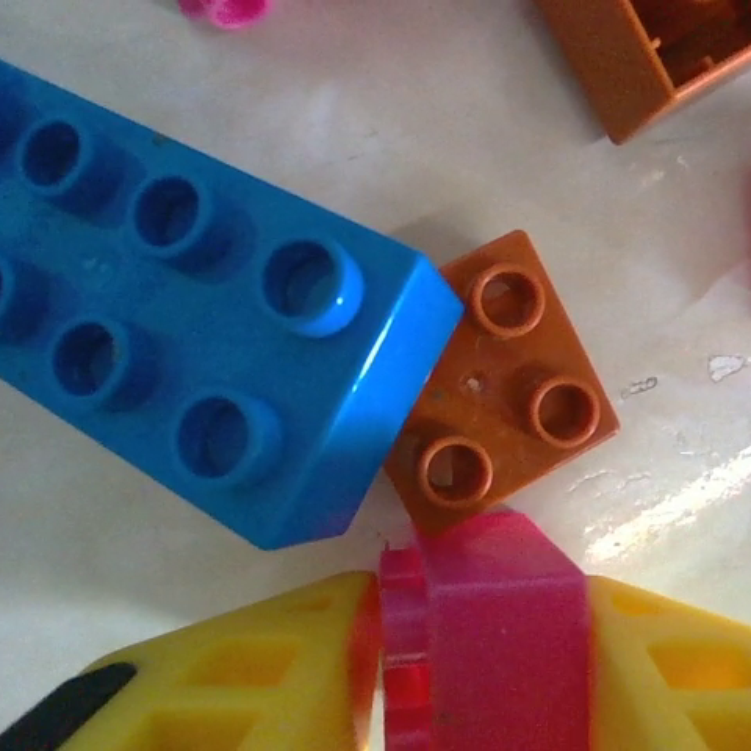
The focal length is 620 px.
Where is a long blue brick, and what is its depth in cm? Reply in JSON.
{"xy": [247, 343], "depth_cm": 5.8}
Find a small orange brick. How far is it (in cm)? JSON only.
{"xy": [512, 406], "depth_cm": 8.2}
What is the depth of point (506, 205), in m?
0.101
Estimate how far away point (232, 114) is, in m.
0.094
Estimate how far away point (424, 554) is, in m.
0.080
